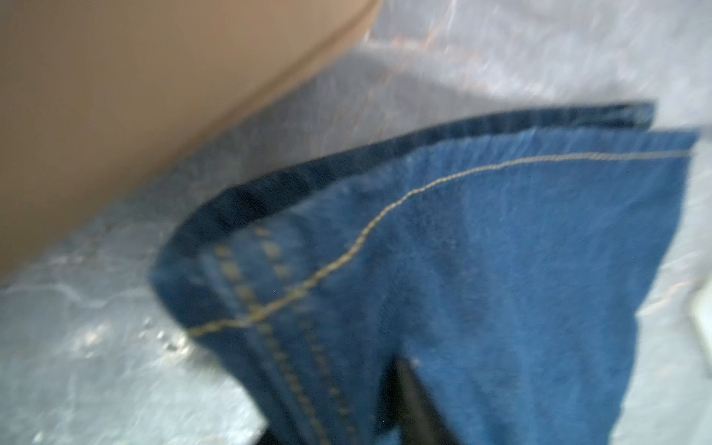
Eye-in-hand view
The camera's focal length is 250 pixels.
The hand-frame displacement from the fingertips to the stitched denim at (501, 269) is 3 inches right, 1 inch up and 1 inch forward.
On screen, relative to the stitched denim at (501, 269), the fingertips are lower.
